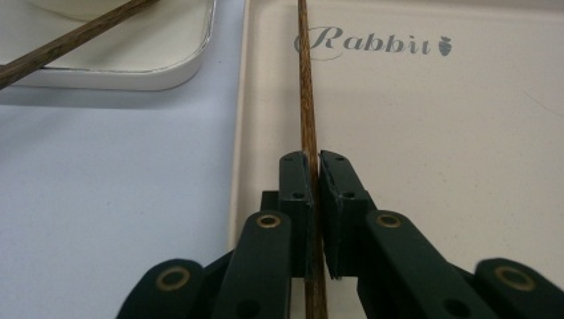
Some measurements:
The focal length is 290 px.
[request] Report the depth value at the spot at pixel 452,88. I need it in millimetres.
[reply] About 163 mm from the camera.
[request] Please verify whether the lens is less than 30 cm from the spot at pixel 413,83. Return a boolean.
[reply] True
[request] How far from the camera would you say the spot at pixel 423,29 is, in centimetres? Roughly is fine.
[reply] Around 19 cm.
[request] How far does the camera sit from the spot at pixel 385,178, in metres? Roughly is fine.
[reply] Roughly 0.13 m from the viewpoint.
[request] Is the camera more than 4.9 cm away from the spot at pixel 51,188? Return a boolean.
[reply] True
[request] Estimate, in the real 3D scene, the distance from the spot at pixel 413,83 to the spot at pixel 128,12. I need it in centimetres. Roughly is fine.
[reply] Roughly 16 cm in a straight line.
